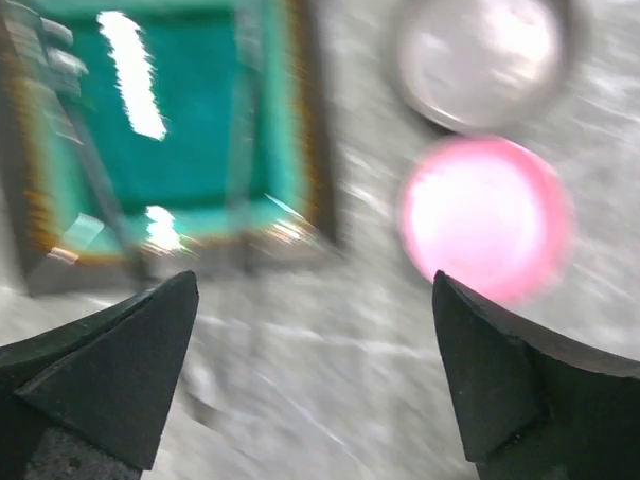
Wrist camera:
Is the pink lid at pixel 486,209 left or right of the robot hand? Pretty sure it's right.
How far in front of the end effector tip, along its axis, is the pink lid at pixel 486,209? Around 0.126 m forward.
